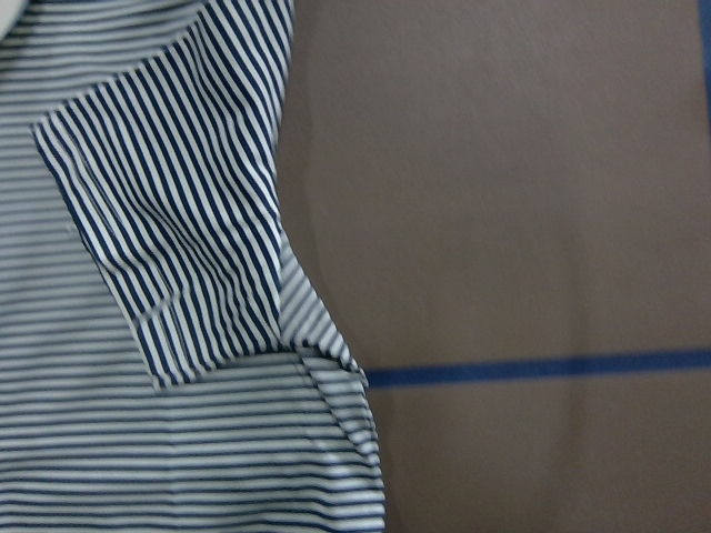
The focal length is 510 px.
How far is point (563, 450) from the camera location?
0.246 meters

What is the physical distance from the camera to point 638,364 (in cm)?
24.5

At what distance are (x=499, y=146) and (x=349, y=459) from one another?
0.566 ft

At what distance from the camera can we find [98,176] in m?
0.272

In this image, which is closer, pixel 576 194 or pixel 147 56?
pixel 576 194

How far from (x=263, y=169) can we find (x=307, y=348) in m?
0.092

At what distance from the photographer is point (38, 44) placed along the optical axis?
0.280 meters

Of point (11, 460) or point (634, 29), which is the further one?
point (11, 460)

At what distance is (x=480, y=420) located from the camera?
0.250m

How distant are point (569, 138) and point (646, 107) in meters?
0.039

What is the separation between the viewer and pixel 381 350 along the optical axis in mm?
258

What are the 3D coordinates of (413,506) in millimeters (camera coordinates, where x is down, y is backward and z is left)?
(119, -252, -28)

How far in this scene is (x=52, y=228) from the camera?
0.275 metres

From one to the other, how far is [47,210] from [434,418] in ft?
0.760

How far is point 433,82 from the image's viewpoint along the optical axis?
0.260 meters

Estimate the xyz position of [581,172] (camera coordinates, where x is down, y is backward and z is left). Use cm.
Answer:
(-4.5, -25.1, -11.0)

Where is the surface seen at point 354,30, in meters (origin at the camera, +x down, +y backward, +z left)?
(-0.121, -0.265, 0.001)

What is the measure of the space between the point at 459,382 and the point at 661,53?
0.188 meters

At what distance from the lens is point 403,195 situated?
0.260m

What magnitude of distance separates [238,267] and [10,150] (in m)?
0.147
